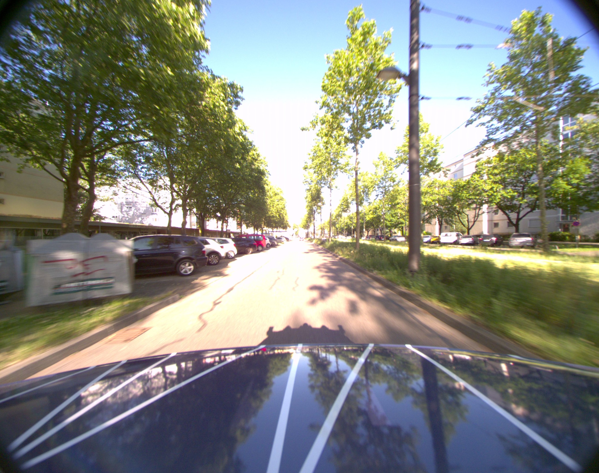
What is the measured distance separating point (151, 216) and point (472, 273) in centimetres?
7330

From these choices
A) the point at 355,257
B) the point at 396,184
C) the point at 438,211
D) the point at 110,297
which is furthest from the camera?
the point at 438,211

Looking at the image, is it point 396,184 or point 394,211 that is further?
point 394,211

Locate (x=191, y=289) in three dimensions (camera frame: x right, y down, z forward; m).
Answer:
(-3.60, 1.67, 6.94)

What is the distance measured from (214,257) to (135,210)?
65.8 m

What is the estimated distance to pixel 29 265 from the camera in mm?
3791

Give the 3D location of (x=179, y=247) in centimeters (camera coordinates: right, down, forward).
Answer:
(-468, 35, 812)

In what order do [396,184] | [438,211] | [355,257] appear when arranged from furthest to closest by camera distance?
[438,211], [396,184], [355,257]

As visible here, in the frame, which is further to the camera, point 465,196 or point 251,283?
point 465,196

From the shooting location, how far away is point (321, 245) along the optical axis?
2898cm

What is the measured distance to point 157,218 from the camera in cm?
6100

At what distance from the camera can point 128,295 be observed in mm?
4775

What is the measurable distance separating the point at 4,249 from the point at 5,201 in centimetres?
2970

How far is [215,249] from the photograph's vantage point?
1150 centimetres

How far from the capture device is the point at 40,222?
21.6 metres

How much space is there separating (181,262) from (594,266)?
17025 mm

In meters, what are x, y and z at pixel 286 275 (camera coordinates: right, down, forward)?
(-0.59, 1.57, 8.94)

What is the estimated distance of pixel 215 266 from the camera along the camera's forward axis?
11.4 metres

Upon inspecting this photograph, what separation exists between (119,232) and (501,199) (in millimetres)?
61455

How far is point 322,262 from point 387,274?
19.7ft

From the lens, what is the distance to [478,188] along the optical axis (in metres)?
30.6

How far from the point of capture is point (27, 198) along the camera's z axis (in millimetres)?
23622

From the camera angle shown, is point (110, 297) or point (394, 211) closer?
point (110, 297)
